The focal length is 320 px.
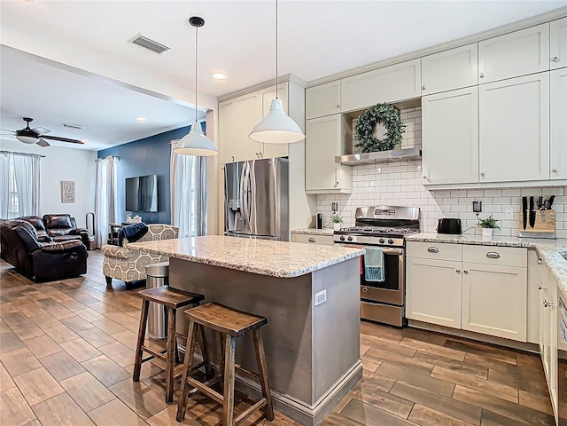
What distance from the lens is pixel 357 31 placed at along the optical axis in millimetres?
2902

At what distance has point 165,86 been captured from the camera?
389 centimetres

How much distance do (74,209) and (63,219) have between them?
3.35 feet

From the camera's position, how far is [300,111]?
4.08 metres

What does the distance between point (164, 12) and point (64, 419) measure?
289cm

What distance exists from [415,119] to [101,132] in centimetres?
642

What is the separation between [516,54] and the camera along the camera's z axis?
9.22ft

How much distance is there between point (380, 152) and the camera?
350 centimetres

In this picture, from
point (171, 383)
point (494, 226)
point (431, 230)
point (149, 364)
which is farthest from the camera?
point (431, 230)

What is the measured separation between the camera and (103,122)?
6.19 metres

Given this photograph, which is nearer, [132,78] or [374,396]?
[374,396]

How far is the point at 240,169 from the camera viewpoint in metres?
4.16

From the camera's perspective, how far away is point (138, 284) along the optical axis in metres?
5.02

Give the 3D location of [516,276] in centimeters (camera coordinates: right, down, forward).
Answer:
(188, 51, 262)

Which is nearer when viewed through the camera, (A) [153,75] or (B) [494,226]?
(B) [494,226]

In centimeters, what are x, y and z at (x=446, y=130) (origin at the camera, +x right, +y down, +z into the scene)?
(159, -81, 317)

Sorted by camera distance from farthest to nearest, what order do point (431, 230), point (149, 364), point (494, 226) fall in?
point (431, 230), point (494, 226), point (149, 364)

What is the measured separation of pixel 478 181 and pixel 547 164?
508 millimetres

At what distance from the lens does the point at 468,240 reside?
2.82 metres

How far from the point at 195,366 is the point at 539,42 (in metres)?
3.75

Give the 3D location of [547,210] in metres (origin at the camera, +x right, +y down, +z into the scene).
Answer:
(2.34, -0.02, 2.87)

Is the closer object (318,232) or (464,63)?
(464,63)

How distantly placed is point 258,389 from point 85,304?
9.72 ft
